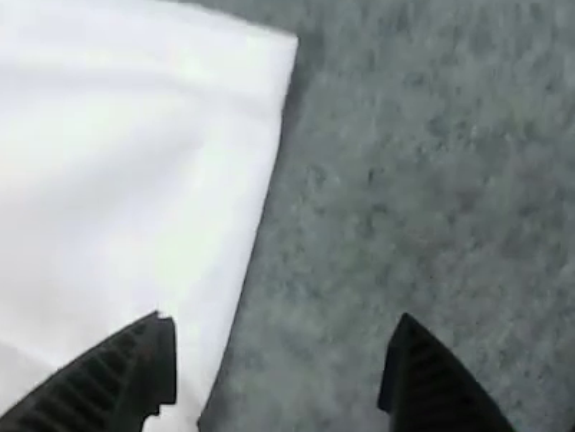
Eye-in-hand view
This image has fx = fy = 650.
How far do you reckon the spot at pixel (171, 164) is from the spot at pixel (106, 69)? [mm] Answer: 27
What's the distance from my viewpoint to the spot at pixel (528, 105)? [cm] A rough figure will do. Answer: 17
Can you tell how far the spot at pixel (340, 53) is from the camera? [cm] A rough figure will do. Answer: 16
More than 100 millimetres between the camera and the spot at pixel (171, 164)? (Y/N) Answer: Y
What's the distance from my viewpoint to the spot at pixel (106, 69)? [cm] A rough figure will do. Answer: 15
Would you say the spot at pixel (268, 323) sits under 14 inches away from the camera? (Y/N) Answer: Y
